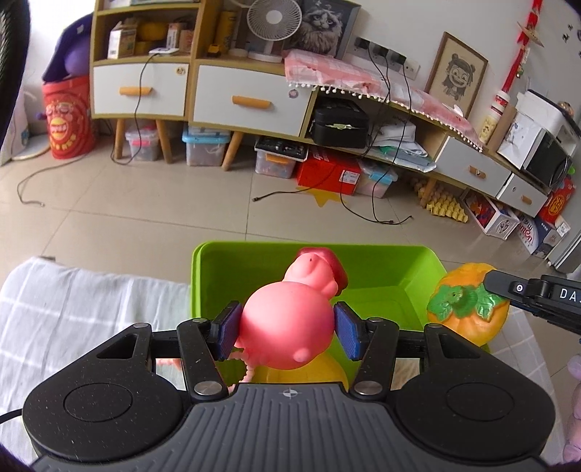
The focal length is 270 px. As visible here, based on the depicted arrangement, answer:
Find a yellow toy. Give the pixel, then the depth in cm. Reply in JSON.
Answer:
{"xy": [309, 374], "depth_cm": 17.7}

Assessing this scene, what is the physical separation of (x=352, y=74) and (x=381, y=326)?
0.891 metres

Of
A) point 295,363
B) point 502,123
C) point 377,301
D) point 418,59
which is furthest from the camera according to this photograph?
point 502,123

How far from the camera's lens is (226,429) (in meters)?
0.046

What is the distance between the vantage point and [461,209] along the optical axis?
3.911 feet

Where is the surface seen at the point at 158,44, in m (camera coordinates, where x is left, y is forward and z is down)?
(0.455, 0.663, -0.695)

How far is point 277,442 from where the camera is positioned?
4.3 cm

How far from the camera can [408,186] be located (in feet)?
4.048

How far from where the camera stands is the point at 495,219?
3.660 ft

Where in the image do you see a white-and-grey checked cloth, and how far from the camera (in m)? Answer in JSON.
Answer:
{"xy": [80, 320], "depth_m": 0.184}

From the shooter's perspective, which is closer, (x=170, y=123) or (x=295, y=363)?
(x=295, y=363)

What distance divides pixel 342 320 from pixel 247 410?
75 millimetres

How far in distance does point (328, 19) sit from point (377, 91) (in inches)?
14.77

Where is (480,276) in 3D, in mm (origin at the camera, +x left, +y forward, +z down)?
(-163, 189, 26)

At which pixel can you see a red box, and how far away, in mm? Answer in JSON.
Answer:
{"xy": [330, 174], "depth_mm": 961}

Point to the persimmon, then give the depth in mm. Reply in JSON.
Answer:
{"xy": [468, 309], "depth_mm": 181}

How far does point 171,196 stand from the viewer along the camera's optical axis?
80.7 centimetres

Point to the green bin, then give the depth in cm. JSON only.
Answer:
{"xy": [381, 269], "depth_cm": 27.8}

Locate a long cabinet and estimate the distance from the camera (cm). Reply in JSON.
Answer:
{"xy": [247, 98], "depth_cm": 73.5}

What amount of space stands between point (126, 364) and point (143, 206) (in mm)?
811

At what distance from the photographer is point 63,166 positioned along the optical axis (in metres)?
0.770

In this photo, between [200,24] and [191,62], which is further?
[191,62]

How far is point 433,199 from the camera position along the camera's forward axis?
1.152m
